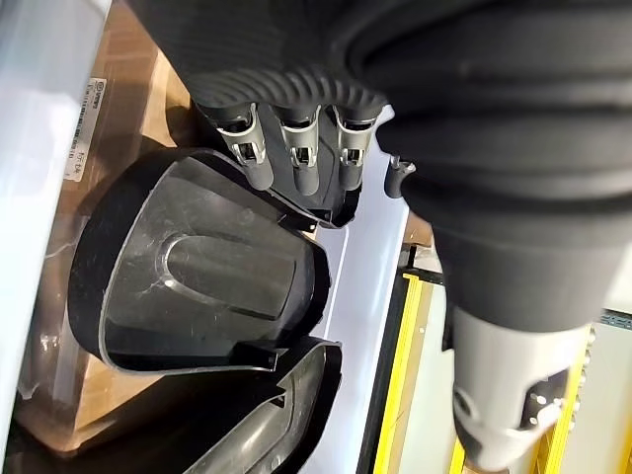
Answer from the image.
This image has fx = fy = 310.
The spot at column 255, row 267: how much farther than the spot at column 161, row 283 (millimetres)? 88
Which of the spot at column 497, row 435 or the spot at column 238, row 214 is the shorter distance from the camera? spot at column 497, row 435
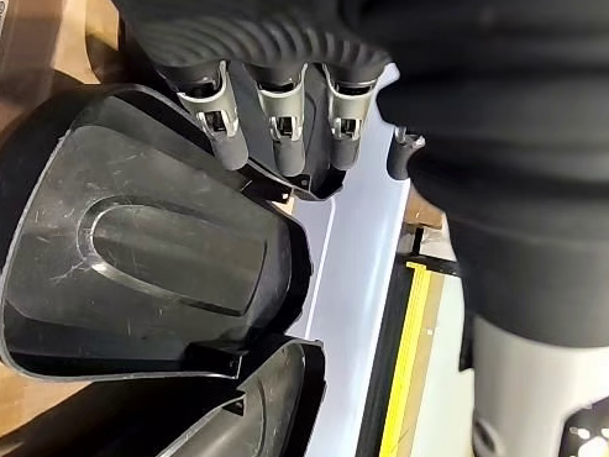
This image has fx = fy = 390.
The spot at column 358, row 241: how much farther than the spot at column 147, row 129 (millimetres)? 251
Which of the spot at column 230, row 250 or the spot at column 25, row 316 is the shorter distance from the camera? spot at column 25, row 316
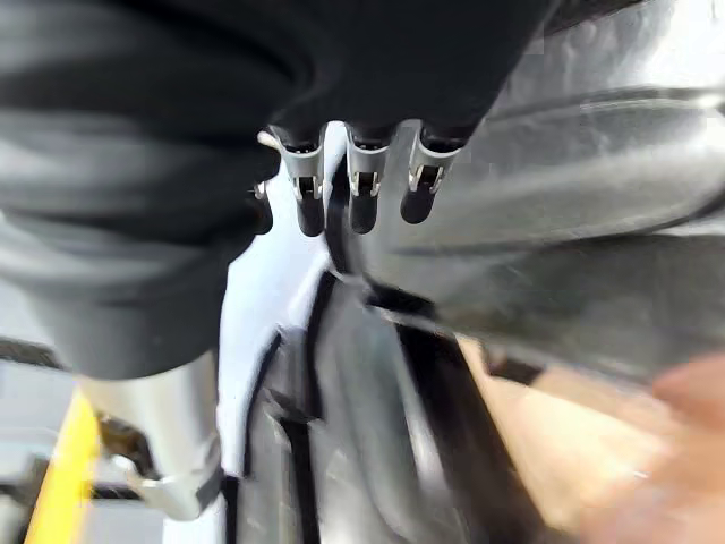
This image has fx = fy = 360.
Which of the spot at column 551, row 91 or the spot at column 145, row 390 is the shorter distance from the camera? spot at column 145, row 390
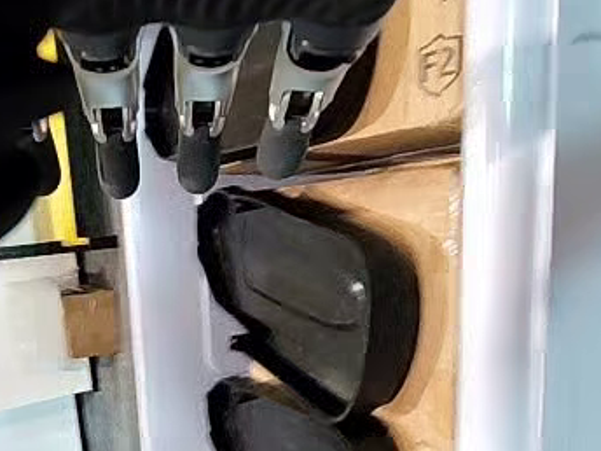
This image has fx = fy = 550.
Which of the spot at column 60, row 86 or the spot at column 430, row 387 is the shorter distance from the camera? spot at column 60, row 86
